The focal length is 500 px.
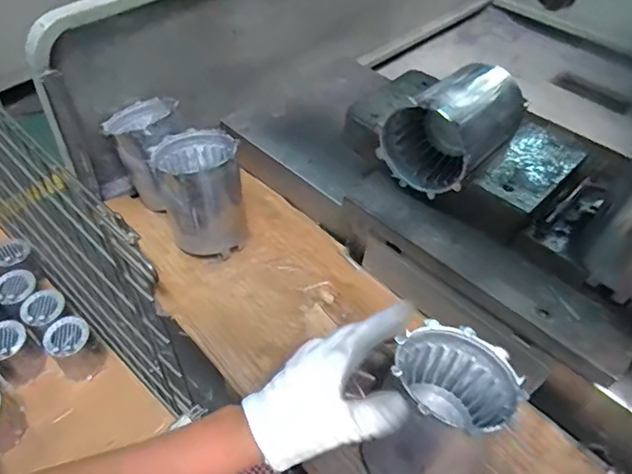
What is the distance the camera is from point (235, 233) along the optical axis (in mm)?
574

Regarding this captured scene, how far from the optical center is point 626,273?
0.429 meters

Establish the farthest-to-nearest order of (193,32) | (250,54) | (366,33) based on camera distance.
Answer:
(366,33) > (250,54) > (193,32)

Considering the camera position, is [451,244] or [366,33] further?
[366,33]

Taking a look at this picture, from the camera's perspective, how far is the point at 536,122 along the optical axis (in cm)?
54.2

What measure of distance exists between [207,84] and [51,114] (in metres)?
0.280

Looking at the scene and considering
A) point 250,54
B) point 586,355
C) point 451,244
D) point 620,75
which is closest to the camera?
point 586,355

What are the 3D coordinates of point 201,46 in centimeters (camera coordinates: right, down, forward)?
(-16.2, -26.7, 69.1)

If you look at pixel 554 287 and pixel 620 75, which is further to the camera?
pixel 620 75

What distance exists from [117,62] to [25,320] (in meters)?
0.625

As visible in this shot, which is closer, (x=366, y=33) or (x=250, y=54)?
(x=250, y=54)

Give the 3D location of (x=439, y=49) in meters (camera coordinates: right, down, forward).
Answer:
(0.249, -0.382, 1.044)

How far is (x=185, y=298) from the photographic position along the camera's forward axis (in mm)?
529

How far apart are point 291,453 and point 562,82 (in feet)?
3.072

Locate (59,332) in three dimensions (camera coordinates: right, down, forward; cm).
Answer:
(-50.6, 18.8, 95.0)

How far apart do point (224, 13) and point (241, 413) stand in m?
0.528

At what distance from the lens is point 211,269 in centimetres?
57.0

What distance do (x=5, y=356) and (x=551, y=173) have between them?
96.1 cm

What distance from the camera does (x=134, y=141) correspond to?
22.16 inches

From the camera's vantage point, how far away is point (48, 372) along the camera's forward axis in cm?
99.8

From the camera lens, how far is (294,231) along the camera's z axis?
24.13 inches

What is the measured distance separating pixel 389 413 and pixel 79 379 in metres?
0.865

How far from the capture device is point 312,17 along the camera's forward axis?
0.795 metres
